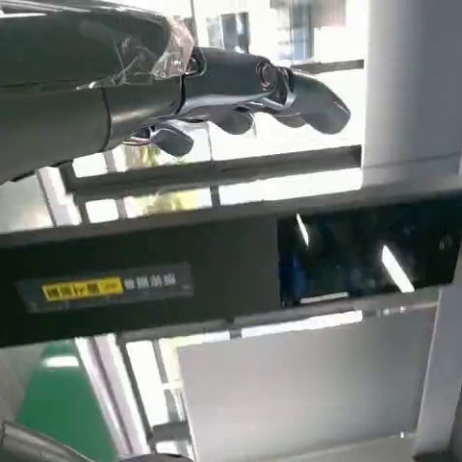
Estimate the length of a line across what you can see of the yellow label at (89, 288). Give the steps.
True size ≈ 9.5 cm
Endpoints: (45, 293), (121, 285)
Apparent size = √((121 − 45)² + (293 − 285)²) = 76 px
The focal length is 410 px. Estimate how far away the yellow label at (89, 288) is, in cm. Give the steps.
Distance = focal length × true size ÷ apparent size = 410 × 9.5 ÷ 76 = 51.2 cm
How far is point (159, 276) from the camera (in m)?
0.50
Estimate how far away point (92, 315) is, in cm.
52.2
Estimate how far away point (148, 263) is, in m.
0.49
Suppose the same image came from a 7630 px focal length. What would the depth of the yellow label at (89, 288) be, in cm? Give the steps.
Distance = focal length × true size ÷ apparent size = 7630 × 9.5 ÷ 76 = 953.8 cm
